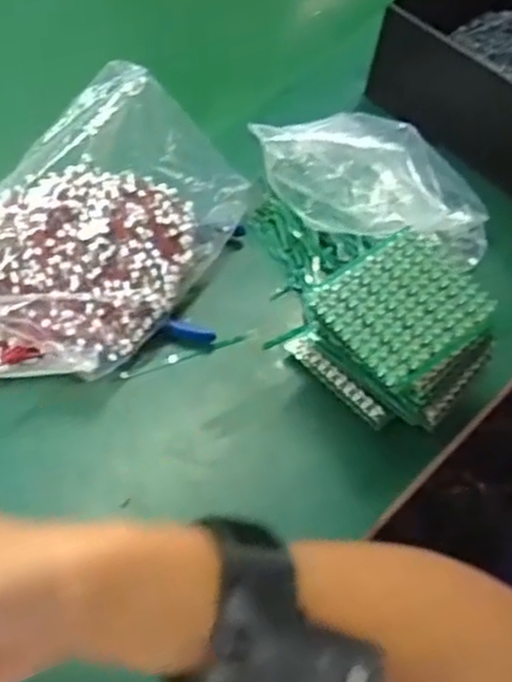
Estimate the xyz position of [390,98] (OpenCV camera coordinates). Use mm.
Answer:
(113, -205, 664)

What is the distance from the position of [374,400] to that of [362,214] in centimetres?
14.9

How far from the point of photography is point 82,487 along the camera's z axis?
0.49 metres

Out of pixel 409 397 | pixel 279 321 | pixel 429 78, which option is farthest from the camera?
pixel 429 78

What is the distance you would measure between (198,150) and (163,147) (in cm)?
3.3

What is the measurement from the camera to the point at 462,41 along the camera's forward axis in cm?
68.2

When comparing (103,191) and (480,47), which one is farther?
(480,47)

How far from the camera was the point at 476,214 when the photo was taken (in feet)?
1.89

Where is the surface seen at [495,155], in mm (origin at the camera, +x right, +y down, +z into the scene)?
(191, -149, 637)

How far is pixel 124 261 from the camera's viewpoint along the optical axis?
0.49 m

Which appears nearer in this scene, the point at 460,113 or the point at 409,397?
the point at 409,397

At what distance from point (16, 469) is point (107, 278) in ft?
0.46

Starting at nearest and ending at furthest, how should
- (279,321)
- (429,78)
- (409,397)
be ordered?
1. (409,397)
2. (279,321)
3. (429,78)

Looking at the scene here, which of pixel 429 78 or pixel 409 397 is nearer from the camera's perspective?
pixel 409 397

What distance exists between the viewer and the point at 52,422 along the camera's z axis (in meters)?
0.49

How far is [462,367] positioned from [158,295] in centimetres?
19.6

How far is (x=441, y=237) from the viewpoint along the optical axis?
0.58 meters

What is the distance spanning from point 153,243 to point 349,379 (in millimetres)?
155

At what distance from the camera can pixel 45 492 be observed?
1.621 ft

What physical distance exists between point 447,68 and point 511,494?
20.97 inches

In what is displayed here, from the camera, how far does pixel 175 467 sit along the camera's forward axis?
19.07 inches

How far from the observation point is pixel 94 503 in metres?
0.49

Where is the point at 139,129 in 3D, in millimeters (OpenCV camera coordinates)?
(-80, -144, 521)
